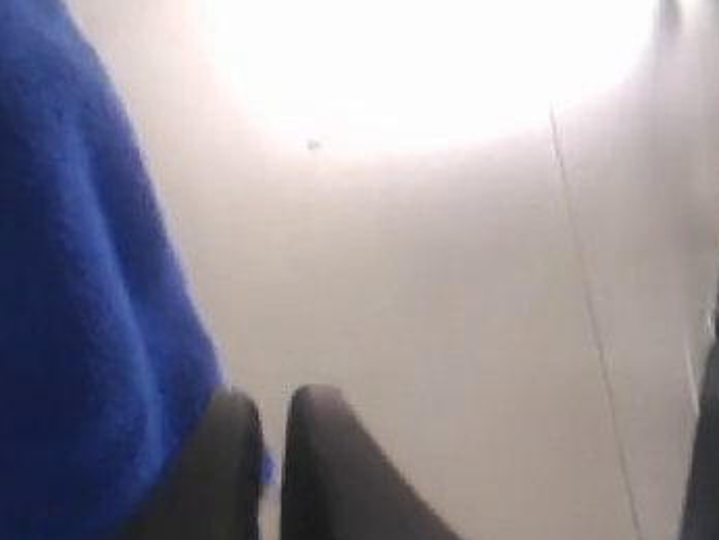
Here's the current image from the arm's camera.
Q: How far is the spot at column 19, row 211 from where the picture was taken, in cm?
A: 15.1
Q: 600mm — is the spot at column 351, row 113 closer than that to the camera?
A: Yes
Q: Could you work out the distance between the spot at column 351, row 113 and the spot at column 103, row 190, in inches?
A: 7.4
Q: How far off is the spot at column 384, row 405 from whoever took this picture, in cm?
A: 34.3
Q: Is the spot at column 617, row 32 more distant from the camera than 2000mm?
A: No
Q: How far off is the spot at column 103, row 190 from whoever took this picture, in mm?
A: 167
